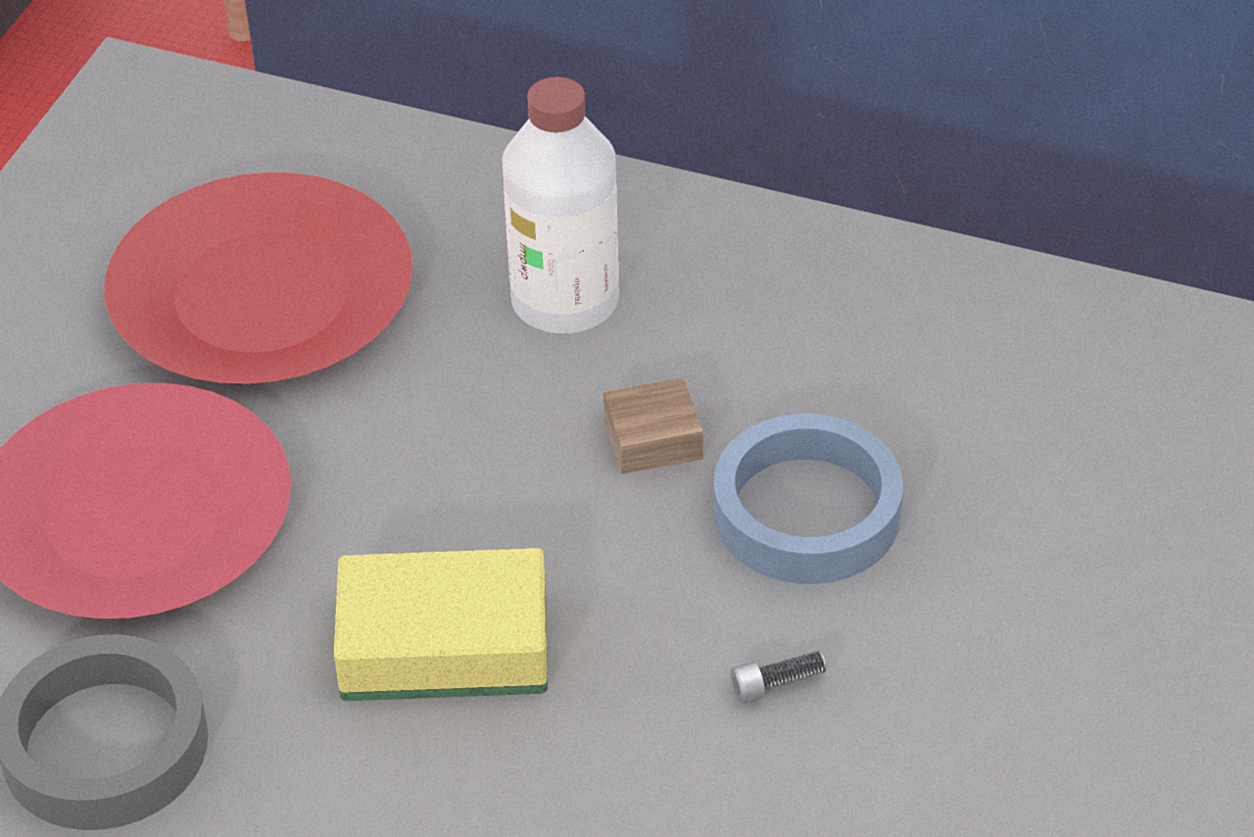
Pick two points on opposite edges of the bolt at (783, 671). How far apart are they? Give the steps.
True size ~ 4.8 cm
Endpoints: (733, 686), (824, 660)
Size in pixels = sqrt((824 - 733)**2 + (686 - 660)**2) = 95 px
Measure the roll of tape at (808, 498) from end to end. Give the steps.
True size ~ 9.6 cm
Endpoints: (714, 498), (901, 498)
Size in pixels = 901 - 714 = 187 px
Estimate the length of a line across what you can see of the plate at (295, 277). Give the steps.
True size ~ 17.2 cm
Endpoints: (105, 277), (410, 277)
Size in pixels = 410 - 105 = 305 px
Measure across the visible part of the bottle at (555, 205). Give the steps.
True size ~ 6.0 cm
Endpoints: (506, 207), (616, 203)
Size in pixels = sqrt((616 - 506)**2 + (207 - 203)**2) = 110 px
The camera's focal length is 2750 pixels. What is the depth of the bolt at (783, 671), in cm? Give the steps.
Depth = focal length * true size / size in pixels = 2750 * 4.8 / 95 = 138.9 cm
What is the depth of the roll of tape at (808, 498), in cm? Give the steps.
Depth = focal length * true size / size in pixels = 2750 * 9.6 / 187 = 141.2 cm
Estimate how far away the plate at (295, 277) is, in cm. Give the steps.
Depth = focal length * true size / size in pixels = 2750 * 17.2 / 305 = 155.1 cm
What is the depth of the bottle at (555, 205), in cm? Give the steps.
Depth = focal length * true size / size in pixels = 2750 * 6.0 / 110 = 150.0 cm
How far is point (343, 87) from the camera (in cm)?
195.6
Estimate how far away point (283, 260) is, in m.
1.571
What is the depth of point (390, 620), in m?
1.344
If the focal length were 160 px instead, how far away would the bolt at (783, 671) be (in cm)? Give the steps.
Depth = focal length * true size / size in pixels = 160 * 4.8 / 95 = 8.1 cm
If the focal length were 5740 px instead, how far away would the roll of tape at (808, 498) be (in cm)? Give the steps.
Depth = focal length * true size / size in pixels = 5740 * 9.6 / 187 = 294.7 cm
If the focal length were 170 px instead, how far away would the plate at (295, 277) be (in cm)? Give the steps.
Depth = focal length * true size / size in pixels = 170 * 17.2 / 305 = 9.6 cm
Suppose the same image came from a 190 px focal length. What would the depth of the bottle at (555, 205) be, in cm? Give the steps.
Depth = focal length * true size / size in pixels = 190 * 6.0 / 110 = 10.4 cm
